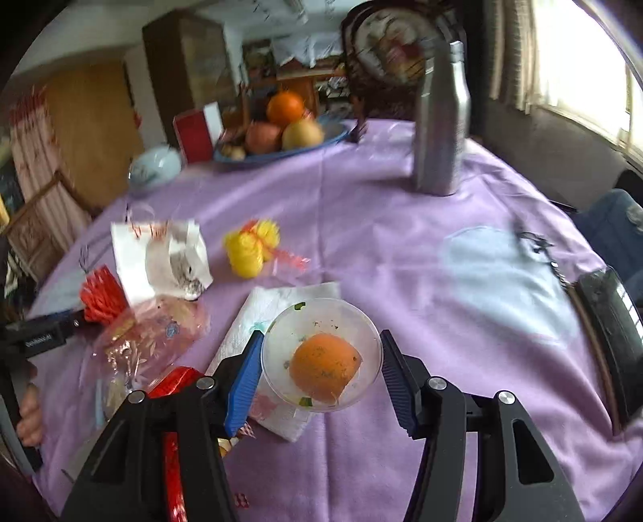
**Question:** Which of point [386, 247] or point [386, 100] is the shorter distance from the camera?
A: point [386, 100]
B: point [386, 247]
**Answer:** B

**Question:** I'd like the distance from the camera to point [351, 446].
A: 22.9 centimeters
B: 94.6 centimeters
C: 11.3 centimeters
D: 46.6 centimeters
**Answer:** C

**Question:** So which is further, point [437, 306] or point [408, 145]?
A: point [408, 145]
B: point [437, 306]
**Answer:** A

